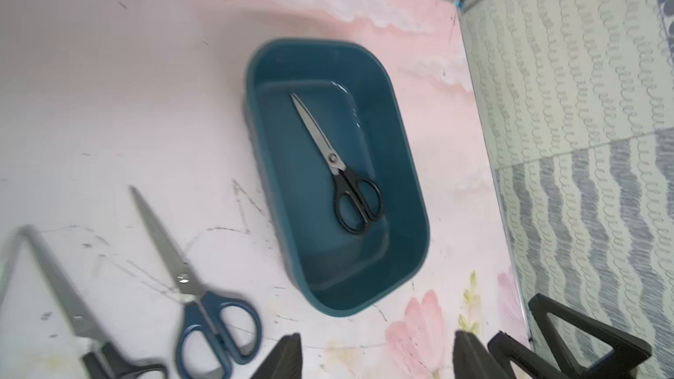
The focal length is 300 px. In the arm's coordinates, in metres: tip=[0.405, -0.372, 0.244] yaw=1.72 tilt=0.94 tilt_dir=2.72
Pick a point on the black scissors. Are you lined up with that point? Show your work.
Black scissors: pixel (114, 375)
Going straight down, the gripper lands at: (229, 302)
Gap right in the picture ~ -0.071 m
Gap up in the picture ~ -0.043 m
Picture right, in the arm's axes = (cos(yaw), sin(yaw)) = (cos(1.72), sin(1.72)) = (-0.149, 0.989)
Picture up, in the arm's axes = (-sin(yaw), cos(yaw)) = (-0.989, -0.149)
Move = gap right * picture right + gap up * picture up = -0.071 * (-0.149, 0.989) + (-0.043) * (-0.989, -0.149) = (0.053, -0.064) m
Goal = tip + move = (0.405, -0.372) + (0.053, -0.064) = (0.458, -0.436) m
Distance to move = sqrt(0.053**2 + (-0.064)**2) = 0.083 m
Lined up (within 0.02 m)? 0.083 >= 0.02, so no
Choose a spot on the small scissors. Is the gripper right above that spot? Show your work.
Small scissors: pixel (203, 319)
Going straight down, the gripper lands at: (229, 302)
Gap right in the picture ~ -0.019 m
Gap up in the picture ~ -0.011 m
Picture right, in the arm's axes = (cos(yaw), sin(yaw)) = (cos(1.72), sin(1.72)) = (-0.149, 0.989)
Picture up, in the arm's axes = (-sin(yaw), cos(yaw)) = (-0.989, -0.149)
Move = gap right * picture right + gap up * picture up = -0.019 * (-0.149, 0.989) + (-0.011) * (-0.989, -0.149) = (0.014, -0.017) m
Goal = tip + move = (0.405, -0.372) + (0.014, -0.017) = (0.419, -0.389) m
Distance to move = sqrt(0.014**2 + (-0.017)**2) = 0.022 m
Lined up (within 0.02 m)? 0.022 >= 0.02, so no
